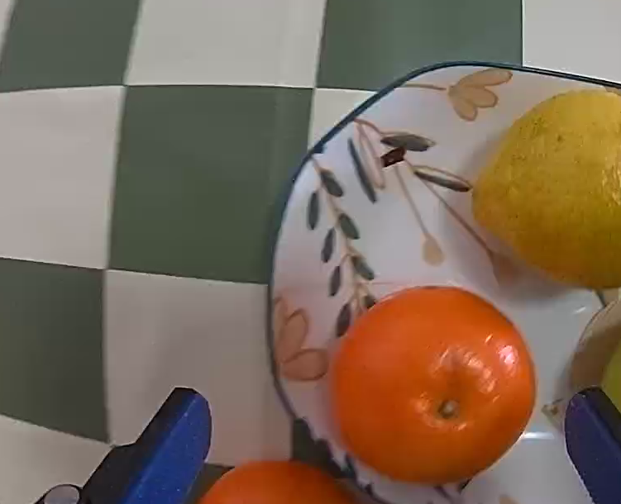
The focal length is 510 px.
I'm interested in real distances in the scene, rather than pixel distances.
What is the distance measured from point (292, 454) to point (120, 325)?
3.30 inches

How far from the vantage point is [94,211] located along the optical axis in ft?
0.63

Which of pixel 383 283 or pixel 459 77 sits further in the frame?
pixel 383 283

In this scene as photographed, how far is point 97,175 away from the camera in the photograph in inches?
7.51

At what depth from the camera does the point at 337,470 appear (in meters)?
0.18

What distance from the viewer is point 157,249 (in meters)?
0.19

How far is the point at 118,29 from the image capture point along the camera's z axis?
0.619 feet

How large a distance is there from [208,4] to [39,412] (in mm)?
188

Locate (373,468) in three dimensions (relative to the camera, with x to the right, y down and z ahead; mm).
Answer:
(17, 64, 138)

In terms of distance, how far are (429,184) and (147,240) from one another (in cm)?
10.7

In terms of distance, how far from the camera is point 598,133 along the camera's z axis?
0.11m

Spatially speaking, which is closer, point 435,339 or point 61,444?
point 435,339

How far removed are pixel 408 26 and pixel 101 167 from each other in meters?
0.13

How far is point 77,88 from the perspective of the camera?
191 mm

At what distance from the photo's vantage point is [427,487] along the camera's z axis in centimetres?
15.7

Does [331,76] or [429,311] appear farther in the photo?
[331,76]

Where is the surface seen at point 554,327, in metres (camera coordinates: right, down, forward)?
(0.087, 0.028, 0.166)

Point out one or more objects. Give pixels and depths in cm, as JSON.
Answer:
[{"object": "green-and-cream checked cloth", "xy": [232, 21], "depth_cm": 18.3}, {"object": "dimpled yellow citrus", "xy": [584, 186], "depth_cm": 11.3}]
